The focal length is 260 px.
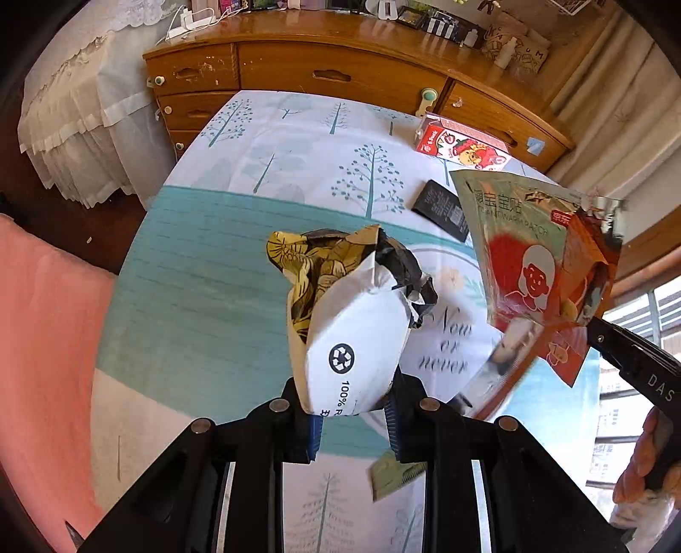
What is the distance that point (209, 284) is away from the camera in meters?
0.23

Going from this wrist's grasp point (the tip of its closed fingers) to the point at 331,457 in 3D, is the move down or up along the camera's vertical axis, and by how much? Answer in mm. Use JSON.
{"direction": "down", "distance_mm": 109}

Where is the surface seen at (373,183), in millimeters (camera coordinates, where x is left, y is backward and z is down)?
(-28, -292, -129)

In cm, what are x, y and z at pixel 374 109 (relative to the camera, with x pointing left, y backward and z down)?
(-4.2, -35.3, -30.0)

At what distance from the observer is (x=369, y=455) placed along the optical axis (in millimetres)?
199

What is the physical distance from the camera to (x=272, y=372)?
0.21 meters

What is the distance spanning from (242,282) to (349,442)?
176 mm

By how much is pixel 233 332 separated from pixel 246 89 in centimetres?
64.3

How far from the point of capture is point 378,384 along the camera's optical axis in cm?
9.3

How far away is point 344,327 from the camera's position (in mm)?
80

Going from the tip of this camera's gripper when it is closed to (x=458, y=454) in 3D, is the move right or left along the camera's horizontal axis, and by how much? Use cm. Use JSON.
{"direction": "right", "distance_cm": 3.1}

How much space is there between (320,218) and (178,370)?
209 mm

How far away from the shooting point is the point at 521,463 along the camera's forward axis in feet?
0.17

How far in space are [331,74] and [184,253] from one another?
1.644 ft

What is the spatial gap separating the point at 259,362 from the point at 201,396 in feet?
0.22

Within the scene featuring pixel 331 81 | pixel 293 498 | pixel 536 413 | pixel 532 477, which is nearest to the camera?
pixel 532 477

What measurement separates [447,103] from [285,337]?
56.0 cm

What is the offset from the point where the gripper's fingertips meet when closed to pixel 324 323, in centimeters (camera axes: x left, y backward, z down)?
(0.7, 5.3, -2.5)

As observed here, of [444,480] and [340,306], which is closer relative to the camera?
[444,480]

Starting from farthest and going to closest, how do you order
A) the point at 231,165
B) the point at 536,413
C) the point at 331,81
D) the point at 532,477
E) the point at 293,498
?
the point at 331,81 > the point at 231,165 > the point at 536,413 > the point at 293,498 > the point at 532,477

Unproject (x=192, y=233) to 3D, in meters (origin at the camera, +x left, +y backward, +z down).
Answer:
(0.170, -0.243, -0.063)

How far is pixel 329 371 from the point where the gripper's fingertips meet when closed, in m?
0.05

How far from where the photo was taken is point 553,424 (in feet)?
0.73

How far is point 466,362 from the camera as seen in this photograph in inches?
9.34

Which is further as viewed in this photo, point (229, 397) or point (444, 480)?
point (229, 397)

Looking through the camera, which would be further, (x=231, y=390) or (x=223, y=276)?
(x=223, y=276)

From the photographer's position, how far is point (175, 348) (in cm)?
20.5
